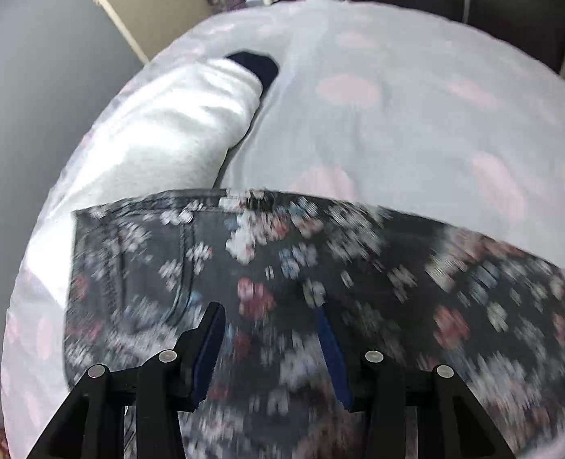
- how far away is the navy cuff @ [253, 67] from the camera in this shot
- about 27.2 centimetres
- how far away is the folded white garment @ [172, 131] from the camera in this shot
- about 21.1 centimetres
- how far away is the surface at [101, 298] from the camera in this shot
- about 16.2 centimetres
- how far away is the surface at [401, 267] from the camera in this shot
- about 14.5 centimetres
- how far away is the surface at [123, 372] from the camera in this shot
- about 6.3 centimetres
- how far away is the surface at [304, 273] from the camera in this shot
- about 15.2 centimetres
